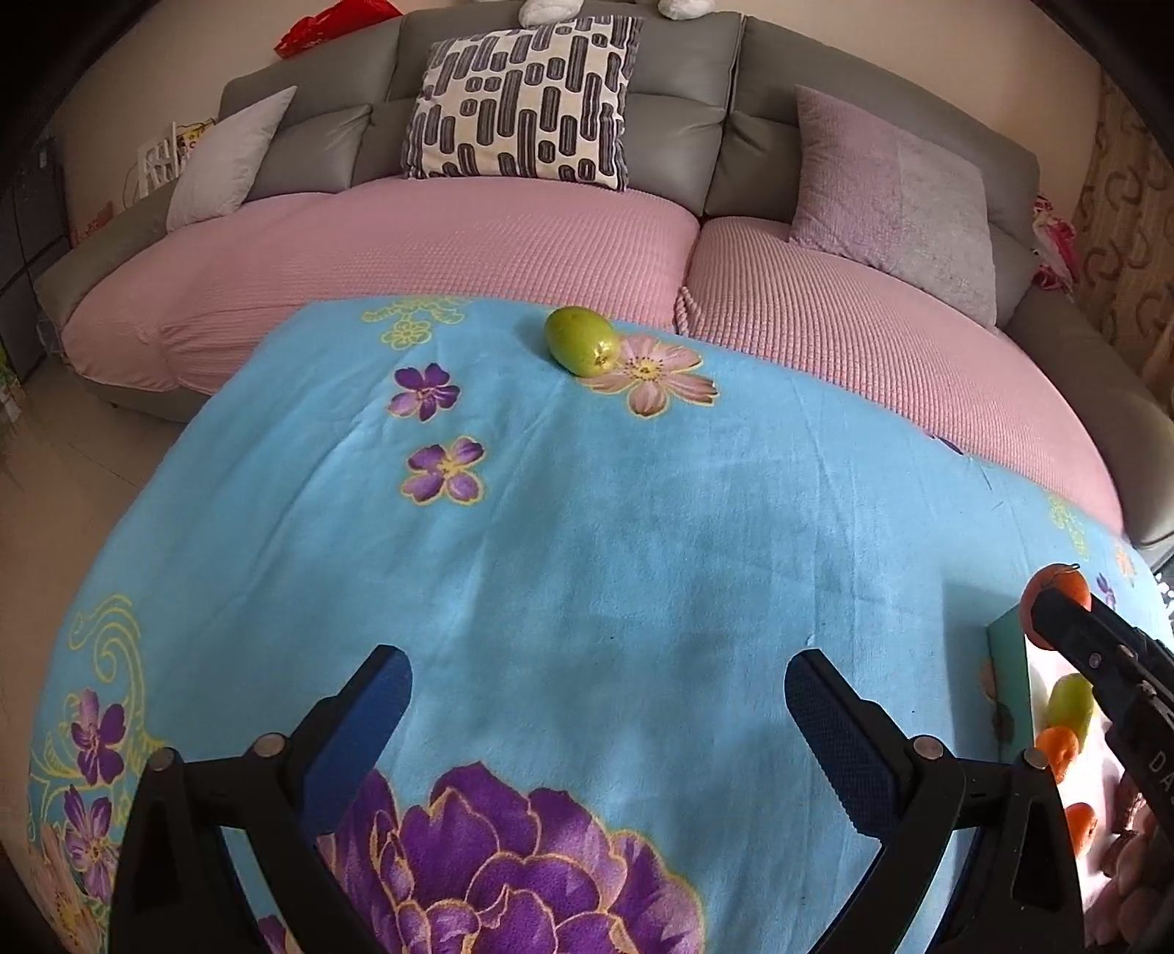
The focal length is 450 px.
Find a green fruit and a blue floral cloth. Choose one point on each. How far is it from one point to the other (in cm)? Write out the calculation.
Green fruit: pixel (585, 343), depth ~ 24.7 cm
Blue floral cloth: pixel (601, 568), depth ~ 18.8 cm
Offset across the image ~ 12.2 cm
Depth offset = 24.7 - 18.8 = 5.9 cm
Straight-line distance = sqrt(offset across the image**2 + depth offset**2) = sqrt(12.2**2 + 5.9**2) = 13.6 cm
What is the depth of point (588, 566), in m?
0.188
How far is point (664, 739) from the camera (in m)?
0.149
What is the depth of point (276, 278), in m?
0.378
